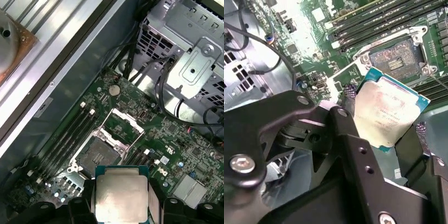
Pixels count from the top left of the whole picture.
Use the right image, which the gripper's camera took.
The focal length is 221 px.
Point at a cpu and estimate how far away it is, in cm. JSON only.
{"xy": [386, 113], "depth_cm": 14.3}
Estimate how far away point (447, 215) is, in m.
0.078
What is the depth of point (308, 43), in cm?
29.0
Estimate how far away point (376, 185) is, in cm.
7.4
